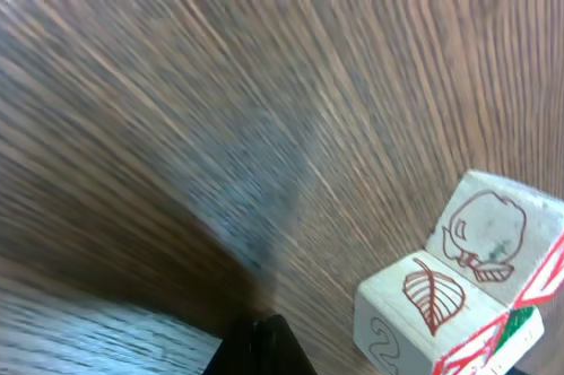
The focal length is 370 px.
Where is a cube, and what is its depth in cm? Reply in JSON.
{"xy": [431, 321], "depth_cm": 9.8}
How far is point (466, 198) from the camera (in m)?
0.110
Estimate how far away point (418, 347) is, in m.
0.094
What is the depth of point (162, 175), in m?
0.064
